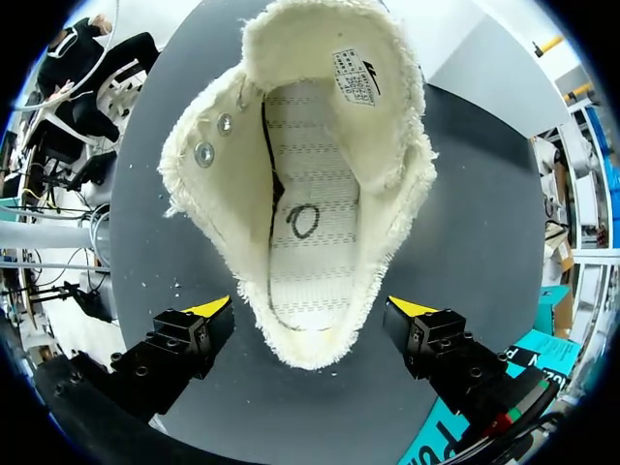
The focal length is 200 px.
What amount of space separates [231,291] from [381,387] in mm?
180

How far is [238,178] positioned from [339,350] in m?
0.114

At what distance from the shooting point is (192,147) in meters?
0.063

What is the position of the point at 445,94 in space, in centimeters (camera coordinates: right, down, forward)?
(16.9, -17.3, 17.5)

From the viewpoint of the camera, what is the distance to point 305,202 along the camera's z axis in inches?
5.77

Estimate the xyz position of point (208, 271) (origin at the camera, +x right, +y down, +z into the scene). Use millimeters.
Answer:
(-85, 34, 150)

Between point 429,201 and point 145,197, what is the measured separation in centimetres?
27.0

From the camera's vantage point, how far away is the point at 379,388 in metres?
0.157

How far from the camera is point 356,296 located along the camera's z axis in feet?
0.352

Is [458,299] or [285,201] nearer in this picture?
[285,201]

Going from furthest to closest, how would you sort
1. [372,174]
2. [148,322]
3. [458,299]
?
[458,299], [148,322], [372,174]

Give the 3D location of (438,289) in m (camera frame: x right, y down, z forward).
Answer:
(0.122, 0.057, 0.165)

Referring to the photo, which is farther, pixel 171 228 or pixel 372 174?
pixel 171 228

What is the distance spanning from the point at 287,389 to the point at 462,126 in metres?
0.348

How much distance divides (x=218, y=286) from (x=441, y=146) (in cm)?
25.1

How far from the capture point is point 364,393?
15.5 centimetres

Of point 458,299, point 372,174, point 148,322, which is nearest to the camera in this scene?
point 372,174

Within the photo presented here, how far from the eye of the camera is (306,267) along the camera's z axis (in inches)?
5.68

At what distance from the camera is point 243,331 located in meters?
0.150

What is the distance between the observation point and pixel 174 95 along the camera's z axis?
15.2 centimetres

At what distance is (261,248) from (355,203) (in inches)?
2.94

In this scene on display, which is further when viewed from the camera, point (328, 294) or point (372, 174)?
point (328, 294)

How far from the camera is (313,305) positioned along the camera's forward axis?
14.3 centimetres
